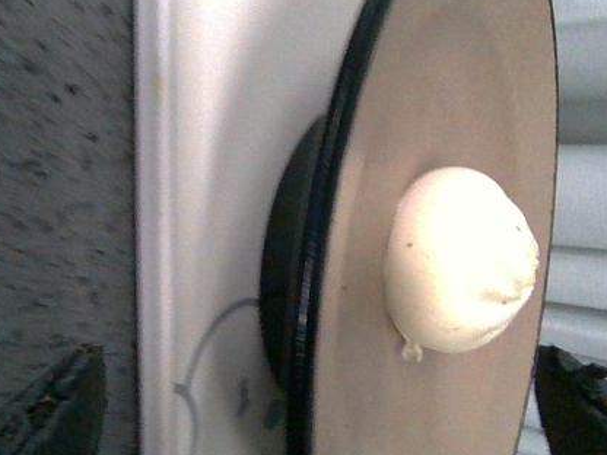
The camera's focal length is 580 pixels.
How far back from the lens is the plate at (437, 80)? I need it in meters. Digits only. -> 0.176
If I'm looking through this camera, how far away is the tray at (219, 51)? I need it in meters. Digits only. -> 0.127
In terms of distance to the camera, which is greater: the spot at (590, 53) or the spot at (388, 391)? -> spot at (590, 53)
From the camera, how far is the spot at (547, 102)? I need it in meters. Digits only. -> 0.235
